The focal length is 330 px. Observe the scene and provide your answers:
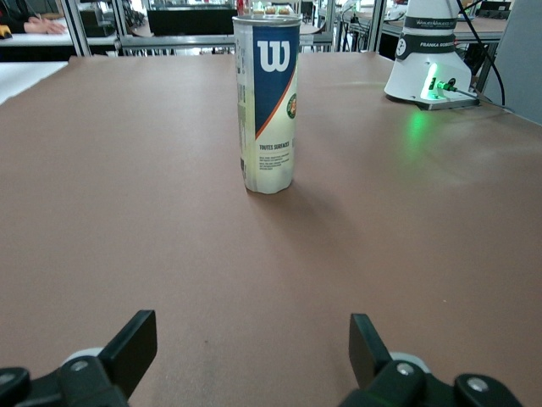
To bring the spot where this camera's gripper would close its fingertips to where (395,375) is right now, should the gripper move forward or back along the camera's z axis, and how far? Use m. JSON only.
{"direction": "back", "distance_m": 0.062}

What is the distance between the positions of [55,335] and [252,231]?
0.687 feet

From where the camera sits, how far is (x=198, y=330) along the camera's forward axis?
10.79 inches

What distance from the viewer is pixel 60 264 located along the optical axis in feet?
1.105

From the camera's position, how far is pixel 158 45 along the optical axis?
1754 mm

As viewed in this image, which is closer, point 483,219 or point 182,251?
point 182,251

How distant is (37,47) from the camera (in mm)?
1674

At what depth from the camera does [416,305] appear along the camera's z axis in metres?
0.296

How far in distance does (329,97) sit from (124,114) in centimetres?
49.3

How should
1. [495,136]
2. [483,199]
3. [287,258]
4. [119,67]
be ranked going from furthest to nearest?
[119,67] > [495,136] > [483,199] > [287,258]

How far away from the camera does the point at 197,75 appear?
1026mm

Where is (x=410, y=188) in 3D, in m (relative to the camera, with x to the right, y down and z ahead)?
(0.194, -0.026, 0.465)

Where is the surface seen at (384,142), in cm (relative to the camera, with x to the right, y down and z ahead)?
(20.2, -11.8, 59.9)

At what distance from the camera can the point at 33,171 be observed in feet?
1.655

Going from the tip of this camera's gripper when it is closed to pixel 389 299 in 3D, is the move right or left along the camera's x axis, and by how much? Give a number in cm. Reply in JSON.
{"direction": "right", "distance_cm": 11.8}

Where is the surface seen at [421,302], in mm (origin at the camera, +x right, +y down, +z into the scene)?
(135, 87, 299)

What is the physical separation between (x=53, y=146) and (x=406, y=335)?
632 millimetres

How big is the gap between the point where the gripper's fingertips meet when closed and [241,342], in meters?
0.113

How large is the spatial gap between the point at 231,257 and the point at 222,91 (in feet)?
2.128

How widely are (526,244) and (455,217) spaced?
0.077 meters

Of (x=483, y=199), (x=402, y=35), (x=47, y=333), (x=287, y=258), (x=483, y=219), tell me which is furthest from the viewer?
(x=402, y=35)

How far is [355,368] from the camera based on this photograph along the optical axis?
5.48 inches

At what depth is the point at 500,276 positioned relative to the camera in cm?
32.5

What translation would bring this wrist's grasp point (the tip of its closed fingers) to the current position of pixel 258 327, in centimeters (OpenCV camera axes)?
(-0.2, 3.9, 11.3)

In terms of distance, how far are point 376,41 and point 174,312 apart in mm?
1411

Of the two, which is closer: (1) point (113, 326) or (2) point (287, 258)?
(1) point (113, 326)

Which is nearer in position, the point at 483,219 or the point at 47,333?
the point at 47,333
